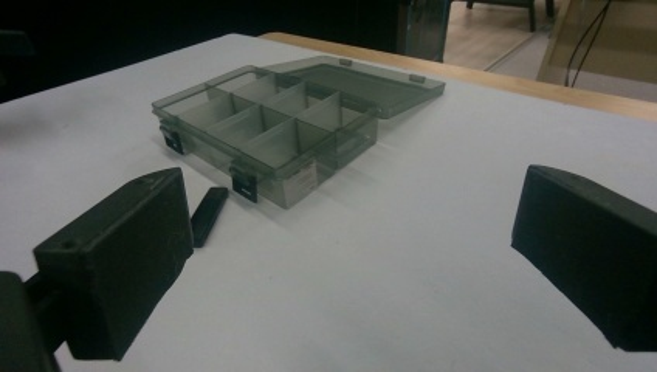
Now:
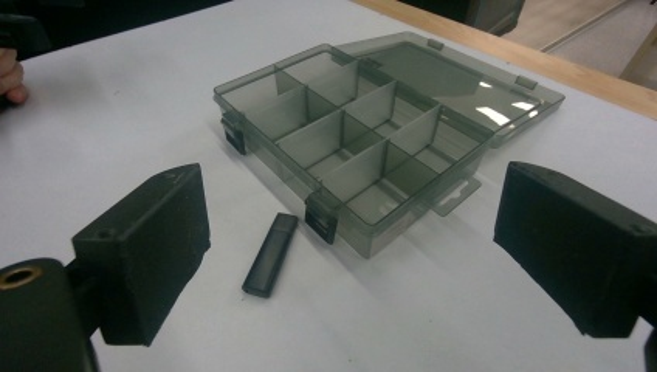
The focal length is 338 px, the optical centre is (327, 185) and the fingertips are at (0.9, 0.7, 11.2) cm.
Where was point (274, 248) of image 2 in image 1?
[206, 210]
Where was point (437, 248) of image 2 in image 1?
[344, 195]
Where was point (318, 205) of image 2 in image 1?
[239, 169]
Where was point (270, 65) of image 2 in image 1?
[201, 84]
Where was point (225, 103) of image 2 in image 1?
[162, 112]
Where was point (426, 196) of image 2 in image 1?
[325, 151]
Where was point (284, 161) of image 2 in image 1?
[209, 142]
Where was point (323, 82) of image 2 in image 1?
[246, 90]
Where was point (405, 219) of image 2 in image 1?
[311, 171]
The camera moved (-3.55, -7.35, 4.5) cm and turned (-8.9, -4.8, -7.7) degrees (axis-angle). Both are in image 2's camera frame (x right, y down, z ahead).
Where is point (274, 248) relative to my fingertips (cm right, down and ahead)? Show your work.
Match in image 1: (206, 210)
Lens distortion: small
With the camera's turn undone = (206, 210) rotated by (8.9, 4.8, 7.7) degrees = (238, 143)
Disparity in y = 143 - 248 = -105 px
Pixels from centre = 143 - 185 = -42 px
Depth = (focal length * move down - pixels from centre * move ahead) / disparity = (338 * (-7.35) - (-42) * 4.5) / (-105) = (-2484.3 - (-189)) / (-105) = -2295.3 / (-105) = 21.9 cm
Right of the camera = (x - centre x) * depth / focal length = (274 - 327) * 21.9 / 338 = -3.4 cm
Down from the camera = (y - centre y) * depth / focal length = (248 - 185) * 21.9 / 338 = 4.1 cm
From the fingertips = (right, down, depth) - fingertips = (-3.4, 4.1, 21.9) - (0.9, 0.7, 11.2) = (-4.3, 3.4, 10.7) cm
Between the fingers? no
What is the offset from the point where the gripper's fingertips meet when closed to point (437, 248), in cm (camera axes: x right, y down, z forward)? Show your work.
Match in image 1: (344, 195)
Lens distortion: small
With the camera's turn undone = (344, 195) rotated by (8.9, 4.8, 7.7) degrees = (375, 146)
Disparity in y = 146 - 248 = -102 px
Pixels from centre = 146 - 185 = -39 px
Depth = (focal length * move down - pixels from centre * move ahead) / disparity = (338 * (-7.35) - (-39) * 4.5) / (-102) = (-2484.3 - (-175.5)) / (-102) = -2308.8 / (-102) = 22.6 cm
Right of the camera = (x - centre x) * depth / focal length = (437 - 327) * 22.6 / 338 = 7.4 cm
Down from the camera = (y - centre y) * depth / focal length = (248 - 185) * 22.6 / 338 = 4.2 cm
From the fingertips = (right, down, depth) - fingertips = (7.4, 4.2, 22.6) - (0.9, 0.7, 11.2) = (6.5, 3.5, 11.4) cm
Between the fingers? no
